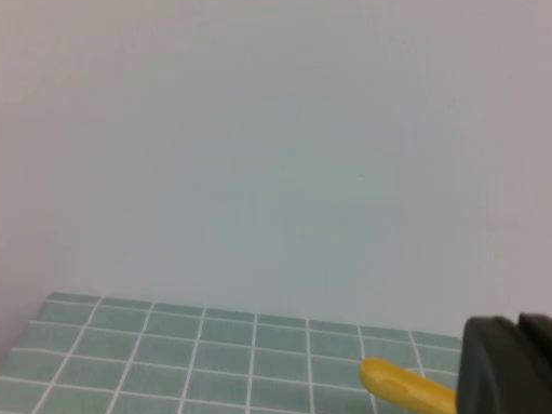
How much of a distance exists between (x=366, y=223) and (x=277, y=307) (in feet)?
0.362

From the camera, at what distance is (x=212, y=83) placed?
495 millimetres

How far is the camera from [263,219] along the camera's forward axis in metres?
0.537

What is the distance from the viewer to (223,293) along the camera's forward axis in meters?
0.566

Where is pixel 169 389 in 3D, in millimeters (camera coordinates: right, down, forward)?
(-76, 131, 467)

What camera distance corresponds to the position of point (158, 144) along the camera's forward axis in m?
0.511

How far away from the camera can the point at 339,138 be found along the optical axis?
0.514 metres

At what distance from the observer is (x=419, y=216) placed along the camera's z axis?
21.28 inches

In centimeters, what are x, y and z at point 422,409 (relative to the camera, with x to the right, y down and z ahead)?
(9.8, 13.6, 44.5)

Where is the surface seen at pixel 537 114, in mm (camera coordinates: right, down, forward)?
(201, -72, 512)

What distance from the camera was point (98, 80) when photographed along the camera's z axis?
1.615ft

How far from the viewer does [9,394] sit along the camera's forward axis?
43.8 centimetres

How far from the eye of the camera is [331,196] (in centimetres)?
53.1

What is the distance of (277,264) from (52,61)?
0.241 m

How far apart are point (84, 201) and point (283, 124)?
0.568ft

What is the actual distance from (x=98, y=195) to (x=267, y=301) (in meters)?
0.170

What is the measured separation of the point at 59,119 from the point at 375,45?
24.7 centimetres

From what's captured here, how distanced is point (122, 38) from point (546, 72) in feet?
1.045
